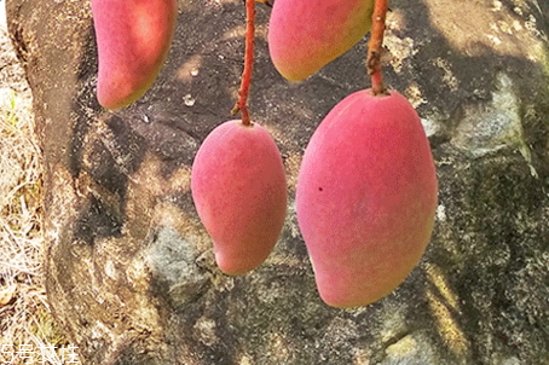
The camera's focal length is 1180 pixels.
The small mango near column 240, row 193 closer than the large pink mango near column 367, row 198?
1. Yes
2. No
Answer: 2
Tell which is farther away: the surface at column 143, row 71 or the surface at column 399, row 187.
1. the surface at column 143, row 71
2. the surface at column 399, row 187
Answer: 1
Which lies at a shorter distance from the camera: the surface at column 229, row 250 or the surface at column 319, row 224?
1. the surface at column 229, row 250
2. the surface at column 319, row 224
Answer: 2
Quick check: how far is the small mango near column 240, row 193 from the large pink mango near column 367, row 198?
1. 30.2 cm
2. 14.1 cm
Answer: 2
